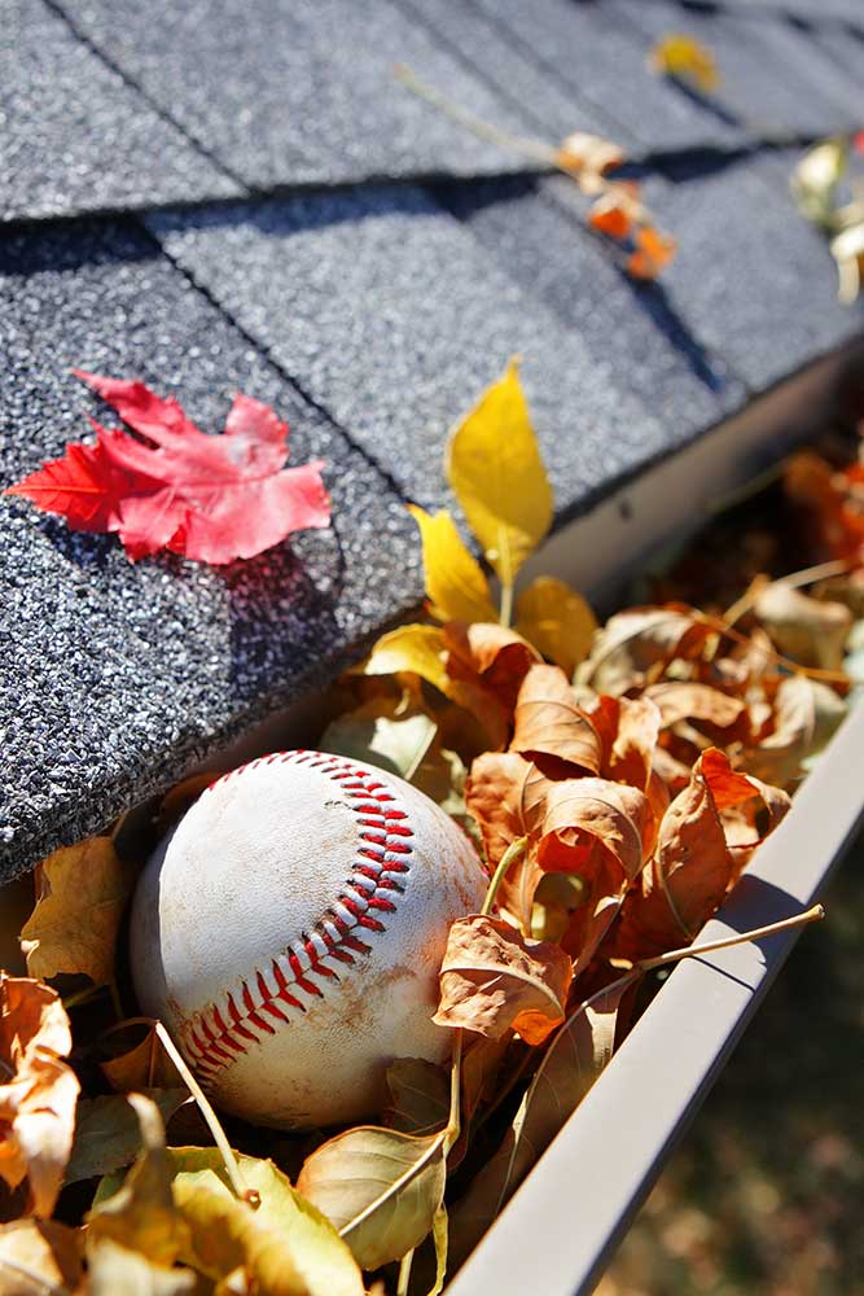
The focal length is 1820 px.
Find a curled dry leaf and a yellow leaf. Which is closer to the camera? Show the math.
Curled dry leaf: at (538, 1116), depth ≈ 35.9 cm
Yellow leaf: at (500, 477), depth ≈ 44.0 cm
Compare the depths: 35.9 < 44.0
Closer: curled dry leaf
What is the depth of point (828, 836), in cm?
40.0
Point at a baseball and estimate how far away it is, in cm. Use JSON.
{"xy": [301, 933], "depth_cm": 35.2}
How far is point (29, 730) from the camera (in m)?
0.357
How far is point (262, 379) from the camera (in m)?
0.444
